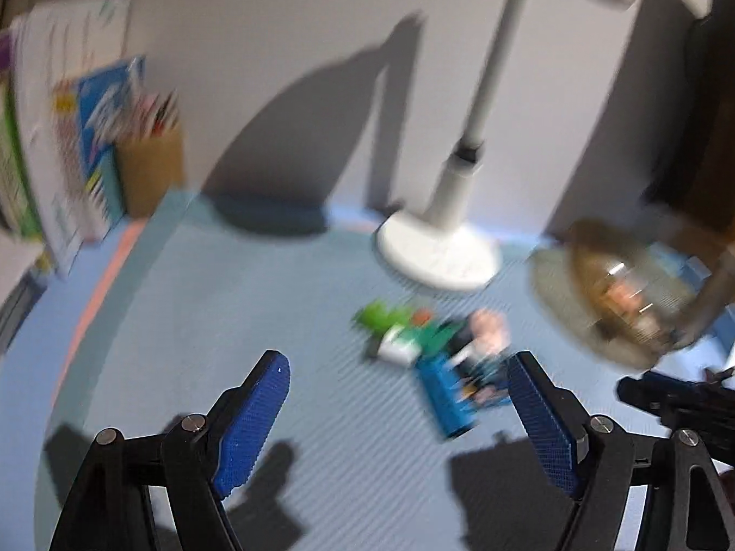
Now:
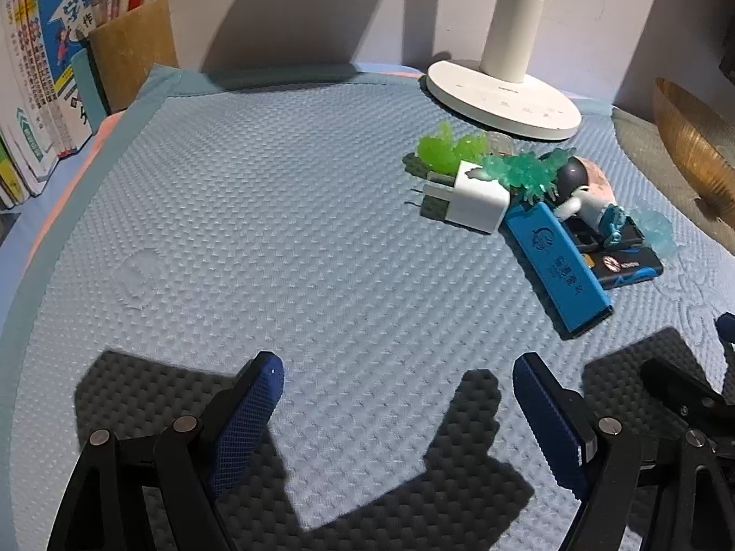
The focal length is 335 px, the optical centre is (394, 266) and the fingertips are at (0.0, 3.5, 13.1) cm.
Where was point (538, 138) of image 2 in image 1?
[457, 290]
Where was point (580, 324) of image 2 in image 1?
[449, 433]
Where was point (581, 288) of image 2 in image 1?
[453, 411]
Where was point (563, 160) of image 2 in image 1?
[460, 326]
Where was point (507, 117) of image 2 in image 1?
[435, 274]
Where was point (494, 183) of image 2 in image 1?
[409, 345]
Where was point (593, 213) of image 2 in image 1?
[479, 358]
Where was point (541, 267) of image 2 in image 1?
[434, 396]
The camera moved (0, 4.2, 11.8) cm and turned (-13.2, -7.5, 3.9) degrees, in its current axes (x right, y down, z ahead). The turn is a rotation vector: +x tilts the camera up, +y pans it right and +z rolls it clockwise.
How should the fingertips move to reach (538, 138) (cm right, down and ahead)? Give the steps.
Same point in image 1: (457, 290)
Lens distortion: too large to triangulate
Depth: about 24.5 cm
Right of the camera: about 11.9 cm
Down from the camera: about -10.5 cm
Offset = (right, down, depth) - fingertips = (11.9, -10.5, 24.5) - (0.0, 3.5, 13.1) = (11.9, -14.0, 11.4) cm
Would the fingertips close on that exact spot? no
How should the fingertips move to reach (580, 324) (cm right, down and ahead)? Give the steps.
Same point in image 1: (449, 433)
Lens distortion: too large to triangulate
Depth: about 13.5 cm
Right of the camera: about 8.5 cm
Down from the camera: about 2.7 cm
Offset = (right, down, depth) - fingertips = (8.5, 2.7, 13.5) - (0.0, 3.5, 13.1) = (8.5, -0.8, 0.4) cm
Would the fingertips close on that exact spot? no
